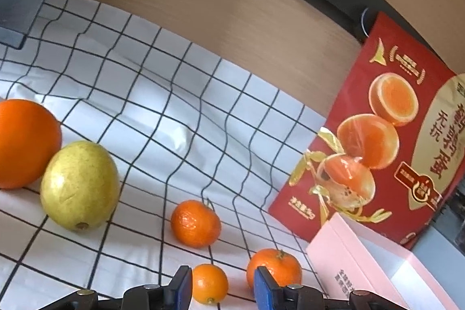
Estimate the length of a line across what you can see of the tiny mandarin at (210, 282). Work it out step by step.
Physical size ≈ 2.9 cm
Opposite edges: (210, 264), (210, 304)
Size in the image = 304 − 264 = 40 px
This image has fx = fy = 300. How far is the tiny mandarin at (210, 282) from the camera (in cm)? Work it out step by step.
Depth = focal length × physical size / size in the image = 300 × 2.9 / 40 = 21.8 cm
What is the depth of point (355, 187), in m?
0.39
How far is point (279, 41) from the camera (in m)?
0.39
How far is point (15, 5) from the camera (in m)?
0.20
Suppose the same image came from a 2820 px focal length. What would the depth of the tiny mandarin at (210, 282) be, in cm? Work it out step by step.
Depth = focal length × physical size / size in the image = 2820 × 2.9 / 40 = 204.4 cm
